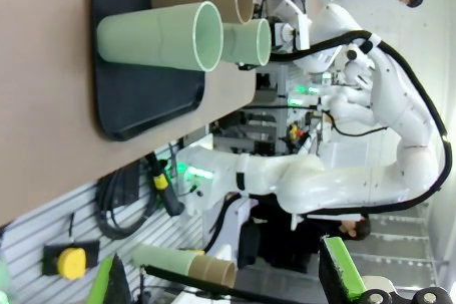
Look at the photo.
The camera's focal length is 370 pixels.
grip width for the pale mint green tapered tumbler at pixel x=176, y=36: 7.2 cm
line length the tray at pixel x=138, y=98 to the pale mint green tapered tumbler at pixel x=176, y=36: 20.4 cm
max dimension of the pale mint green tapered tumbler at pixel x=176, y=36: 17.0 cm
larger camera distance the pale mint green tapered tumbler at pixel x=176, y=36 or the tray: the tray
